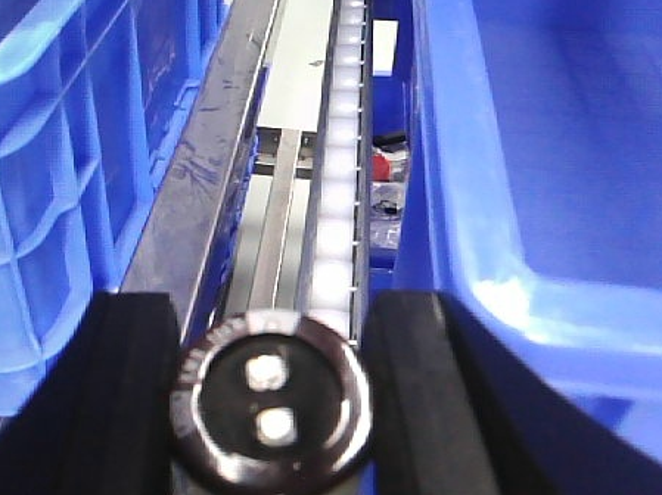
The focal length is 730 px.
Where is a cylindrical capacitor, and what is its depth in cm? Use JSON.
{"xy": [272, 398], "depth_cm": 9.2}
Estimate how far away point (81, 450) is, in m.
0.078
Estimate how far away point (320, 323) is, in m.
0.101
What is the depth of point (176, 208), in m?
0.401
